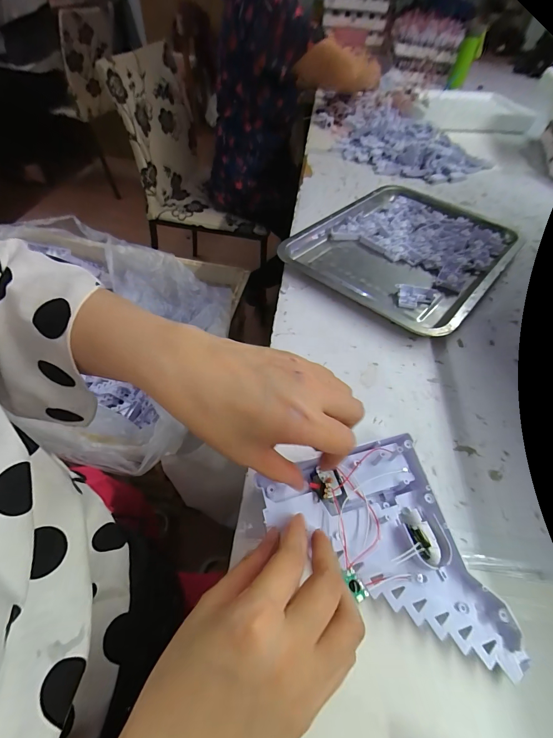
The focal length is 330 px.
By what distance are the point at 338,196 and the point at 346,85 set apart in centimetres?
62.8

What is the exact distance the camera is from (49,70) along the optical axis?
174.9 centimetres

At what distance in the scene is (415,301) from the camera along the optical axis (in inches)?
16.91

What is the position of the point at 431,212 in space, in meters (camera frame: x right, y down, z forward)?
(0.273, -0.276, 0.580)

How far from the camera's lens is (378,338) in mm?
389

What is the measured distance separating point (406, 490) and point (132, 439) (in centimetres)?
49.7

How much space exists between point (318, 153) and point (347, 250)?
0.42 meters

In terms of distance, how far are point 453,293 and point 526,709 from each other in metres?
0.41

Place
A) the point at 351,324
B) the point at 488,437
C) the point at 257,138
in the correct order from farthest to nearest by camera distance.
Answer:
the point at 257,138, the point at 351,324, the point at 488,437

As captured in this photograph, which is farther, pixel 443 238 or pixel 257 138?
pixel 257 138

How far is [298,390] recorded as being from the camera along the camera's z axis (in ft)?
0.62

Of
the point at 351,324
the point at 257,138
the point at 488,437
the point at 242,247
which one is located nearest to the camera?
the point at 488,437

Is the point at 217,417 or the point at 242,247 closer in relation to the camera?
the point at 217,417

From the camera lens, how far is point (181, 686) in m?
0.15

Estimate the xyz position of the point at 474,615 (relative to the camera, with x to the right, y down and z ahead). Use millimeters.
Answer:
(130, 162, 216)

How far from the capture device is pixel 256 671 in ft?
0.49

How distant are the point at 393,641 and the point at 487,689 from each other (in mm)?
57

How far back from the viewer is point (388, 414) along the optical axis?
0.33 metres

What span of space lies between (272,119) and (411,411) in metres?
1.06

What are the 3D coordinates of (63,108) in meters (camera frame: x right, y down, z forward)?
(-1.259, -1.537, 1.945)

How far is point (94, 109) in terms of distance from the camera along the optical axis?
1.84 metres

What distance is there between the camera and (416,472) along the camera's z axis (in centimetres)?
26.9

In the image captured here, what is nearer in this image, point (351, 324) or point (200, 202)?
point (351, 324)
